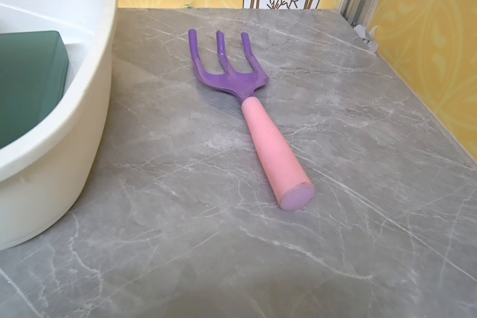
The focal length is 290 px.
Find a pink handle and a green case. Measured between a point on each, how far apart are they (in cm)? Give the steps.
Pink handle: at (291, 185), depth ≈ 19.1 cm
Green case: at (6, 92), depth ≈ 21.7 cm
Gap across the image ≈ 21.9 cm
Depth gap = 21.7 - 19.1 = 2.6 cm
Straight-line distance = sqrt(gap across the image^2 + depth gap^2) = sqrt(21.9^2 + 2.6^2) = 22.1 cm
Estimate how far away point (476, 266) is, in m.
0.19
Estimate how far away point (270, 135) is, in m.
0.22
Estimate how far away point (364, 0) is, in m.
0.44
